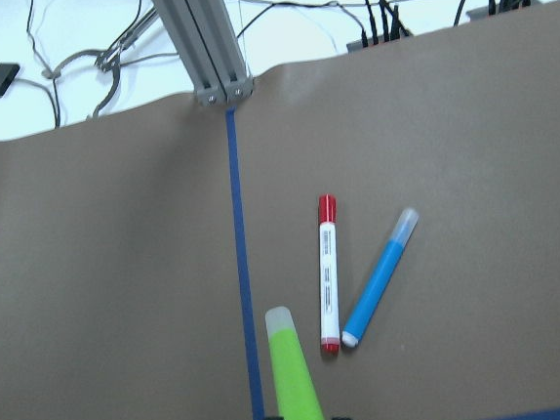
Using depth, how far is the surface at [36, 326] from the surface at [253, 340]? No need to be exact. Approx. 9 inches
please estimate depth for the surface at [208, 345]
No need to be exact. Approx. 16 inches
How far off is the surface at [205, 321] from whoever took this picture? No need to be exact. Approx. 17 inches
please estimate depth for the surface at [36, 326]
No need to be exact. Approx. 18 inches
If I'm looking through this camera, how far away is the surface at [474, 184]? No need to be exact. Approx. 17 inches
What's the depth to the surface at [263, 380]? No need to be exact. Approx. 15 inches
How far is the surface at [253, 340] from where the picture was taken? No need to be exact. Approx. 16 inches
